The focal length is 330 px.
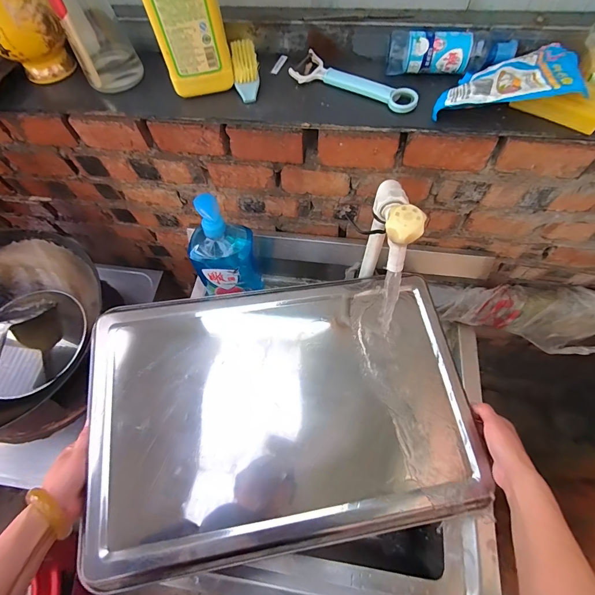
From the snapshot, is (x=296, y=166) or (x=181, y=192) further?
(x=181, y=192)

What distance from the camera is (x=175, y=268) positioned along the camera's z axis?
2.932ft

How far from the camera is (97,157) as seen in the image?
1.845 ft

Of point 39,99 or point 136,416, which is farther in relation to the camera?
point 39,99

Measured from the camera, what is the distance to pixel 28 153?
1.897 feet

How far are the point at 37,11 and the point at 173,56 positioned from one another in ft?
0.714

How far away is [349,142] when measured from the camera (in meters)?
0.460

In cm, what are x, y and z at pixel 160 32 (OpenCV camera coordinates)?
(-17.4, -33.6, 41.5)

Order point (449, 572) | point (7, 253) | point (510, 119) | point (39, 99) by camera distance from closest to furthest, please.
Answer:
1. point (510, 119)
2. point (449, 572)
3. point (39, 99)
4. point (7, 253)

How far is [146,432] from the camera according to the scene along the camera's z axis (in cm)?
45.8

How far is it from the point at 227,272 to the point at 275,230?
154mm

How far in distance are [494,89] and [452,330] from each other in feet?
1.382

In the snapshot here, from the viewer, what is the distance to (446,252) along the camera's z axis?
0.633m

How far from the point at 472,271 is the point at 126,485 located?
2.215 feet

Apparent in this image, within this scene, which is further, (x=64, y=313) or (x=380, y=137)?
(x=64, y=313)

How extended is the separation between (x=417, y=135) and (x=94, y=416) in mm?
596

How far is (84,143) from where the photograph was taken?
54.3cm

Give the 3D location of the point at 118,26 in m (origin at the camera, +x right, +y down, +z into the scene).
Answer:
(-0.264, -0.398, 0.482)

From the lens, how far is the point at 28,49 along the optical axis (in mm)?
483

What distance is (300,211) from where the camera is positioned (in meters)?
0.609

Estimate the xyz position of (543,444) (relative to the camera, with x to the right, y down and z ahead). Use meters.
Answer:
(0.984, 0.587, 1.309)

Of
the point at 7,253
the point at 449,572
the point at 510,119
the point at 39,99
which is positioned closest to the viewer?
the point at 510,119

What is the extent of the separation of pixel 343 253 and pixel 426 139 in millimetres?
258
